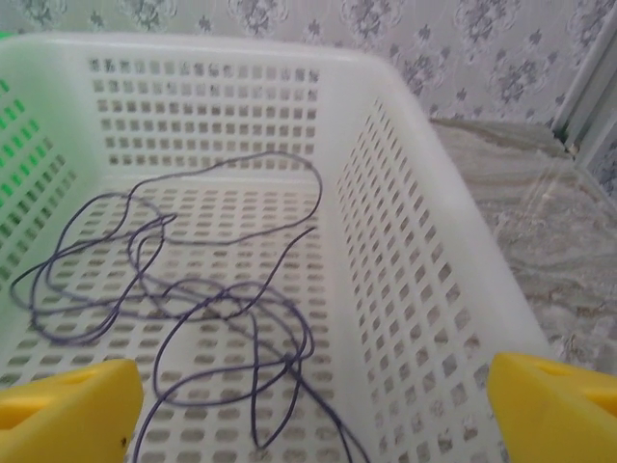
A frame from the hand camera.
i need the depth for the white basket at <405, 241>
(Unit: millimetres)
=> Approximately 176 mm
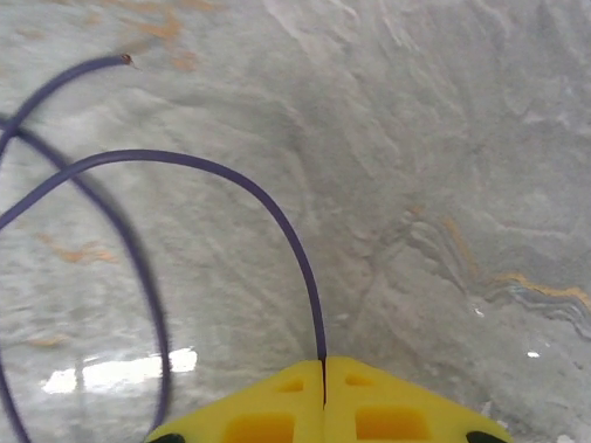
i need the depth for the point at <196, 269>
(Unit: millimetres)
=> Approximately 96 mm
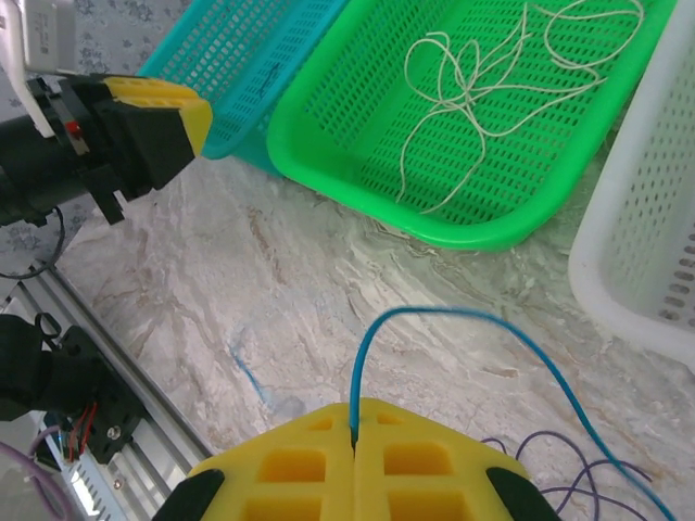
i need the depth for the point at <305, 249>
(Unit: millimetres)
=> Approximately 436 mm
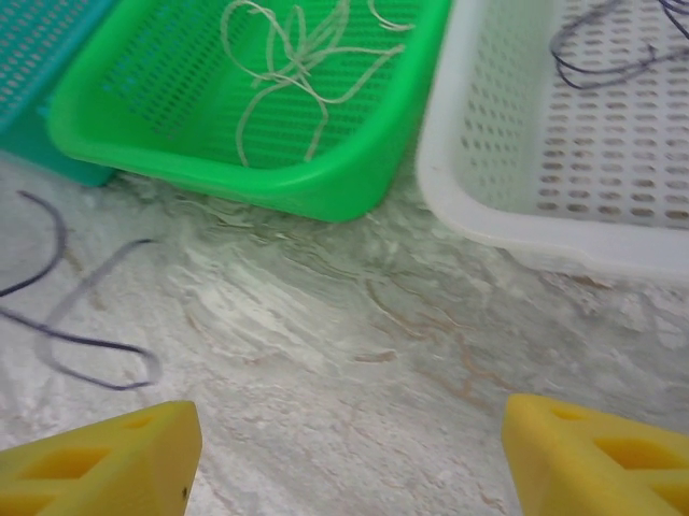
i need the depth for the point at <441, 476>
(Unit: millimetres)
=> Approximately 207 mm
